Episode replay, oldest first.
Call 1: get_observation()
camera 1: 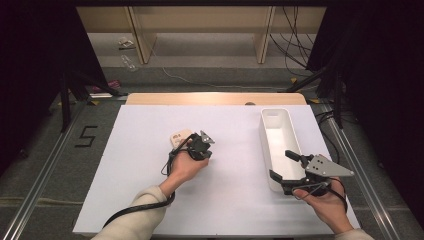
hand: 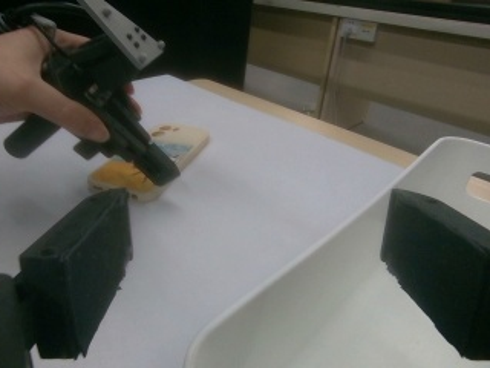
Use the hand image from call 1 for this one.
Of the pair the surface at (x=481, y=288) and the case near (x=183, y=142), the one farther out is the case near (x=183, y=142).
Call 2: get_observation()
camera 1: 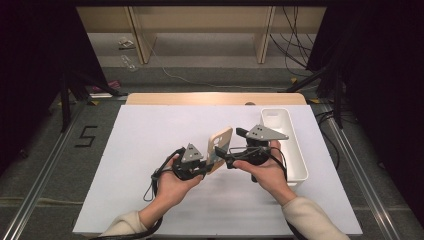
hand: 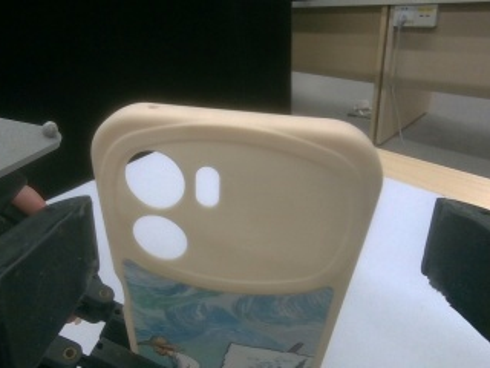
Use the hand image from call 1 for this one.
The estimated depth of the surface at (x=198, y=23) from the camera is 154.1 cm.
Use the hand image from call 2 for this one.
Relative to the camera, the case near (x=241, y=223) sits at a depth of 9.7 cm.
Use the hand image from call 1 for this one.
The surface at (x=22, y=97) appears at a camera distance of 22.3 cm.
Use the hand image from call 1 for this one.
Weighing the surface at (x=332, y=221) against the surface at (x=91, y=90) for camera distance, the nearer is the surface at (x=91, y=90).
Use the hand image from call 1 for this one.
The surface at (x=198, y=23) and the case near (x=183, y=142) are 131.9 cm apart.
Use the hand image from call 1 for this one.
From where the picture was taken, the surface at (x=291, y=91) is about 255.7 cm away.
